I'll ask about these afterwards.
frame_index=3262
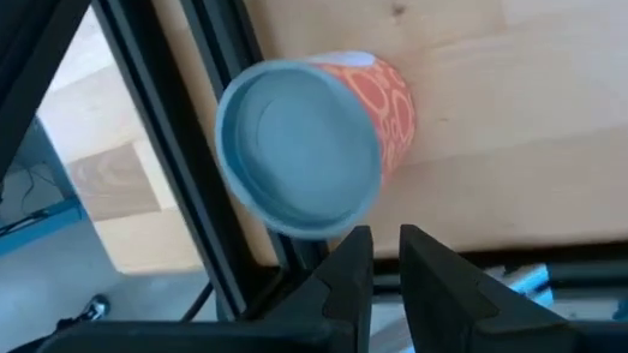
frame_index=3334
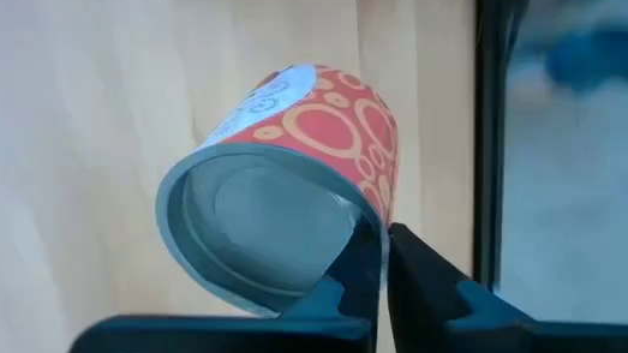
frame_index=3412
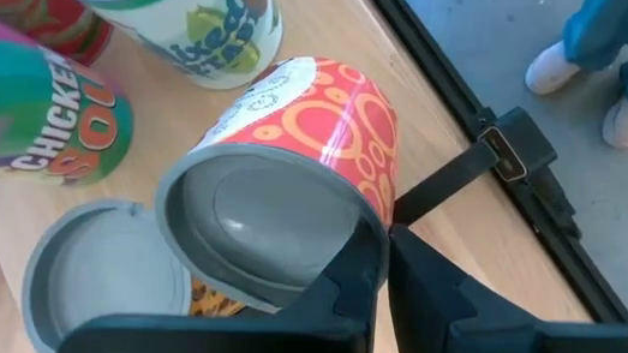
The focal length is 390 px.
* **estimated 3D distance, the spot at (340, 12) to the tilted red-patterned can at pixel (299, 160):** 13.8 cm.
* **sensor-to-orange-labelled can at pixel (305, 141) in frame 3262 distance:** 14.8 cm.
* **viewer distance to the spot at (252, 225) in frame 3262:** 24.7 cm.
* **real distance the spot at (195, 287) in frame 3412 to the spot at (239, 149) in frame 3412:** 7.5 cm.
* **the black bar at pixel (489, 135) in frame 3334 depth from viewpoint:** 32.9 cm.
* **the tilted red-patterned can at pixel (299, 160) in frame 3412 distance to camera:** 9.1 cm.
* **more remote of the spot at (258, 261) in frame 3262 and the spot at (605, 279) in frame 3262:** The spot at (258, 261) in frame 3262.
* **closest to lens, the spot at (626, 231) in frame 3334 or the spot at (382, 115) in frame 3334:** The spot at (382, 115) in frame 3334.
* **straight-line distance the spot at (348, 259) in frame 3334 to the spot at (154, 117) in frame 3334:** 28.4 cm.
